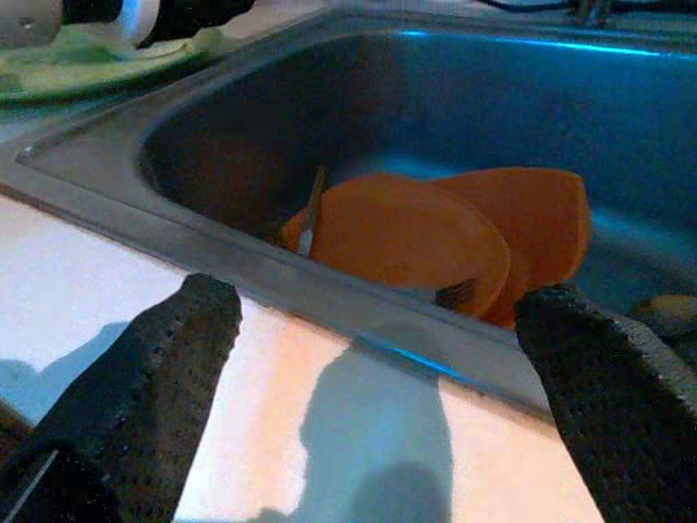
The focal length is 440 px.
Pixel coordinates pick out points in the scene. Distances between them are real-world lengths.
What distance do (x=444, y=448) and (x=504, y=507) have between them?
1.8 centimetres

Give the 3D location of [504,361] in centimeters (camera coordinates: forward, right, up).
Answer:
(12.6, 4.6, -2.9)

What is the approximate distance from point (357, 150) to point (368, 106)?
0.050 m

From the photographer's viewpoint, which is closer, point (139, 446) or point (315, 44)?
point (139, 446)

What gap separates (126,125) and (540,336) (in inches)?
10.84

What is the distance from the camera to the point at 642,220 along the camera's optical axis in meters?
0.418

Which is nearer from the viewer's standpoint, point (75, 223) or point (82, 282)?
point (82, 282)

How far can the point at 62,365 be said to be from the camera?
14.4 cm

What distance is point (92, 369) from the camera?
0.210 ft

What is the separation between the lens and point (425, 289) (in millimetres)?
317

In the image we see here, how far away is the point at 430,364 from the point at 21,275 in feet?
0.544

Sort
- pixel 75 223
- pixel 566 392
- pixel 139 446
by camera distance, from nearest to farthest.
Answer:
pixel 139 446 < pixel 566 392 < pixel 75 223

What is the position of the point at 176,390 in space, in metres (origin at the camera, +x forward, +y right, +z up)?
(0.071, -0.027, -0.021)

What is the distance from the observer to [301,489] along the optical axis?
10.8 cm

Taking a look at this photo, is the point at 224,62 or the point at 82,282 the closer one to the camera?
the point at 82,282

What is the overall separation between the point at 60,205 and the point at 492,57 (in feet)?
1.268

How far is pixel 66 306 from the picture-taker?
16.2 cm

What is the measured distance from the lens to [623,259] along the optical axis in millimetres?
419

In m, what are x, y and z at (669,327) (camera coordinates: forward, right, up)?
(0.370, 0.278, -0.057)

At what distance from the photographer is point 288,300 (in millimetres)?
151

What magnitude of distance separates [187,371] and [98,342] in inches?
3.72

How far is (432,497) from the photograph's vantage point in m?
0.104

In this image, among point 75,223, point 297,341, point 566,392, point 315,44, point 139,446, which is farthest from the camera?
point 315,44
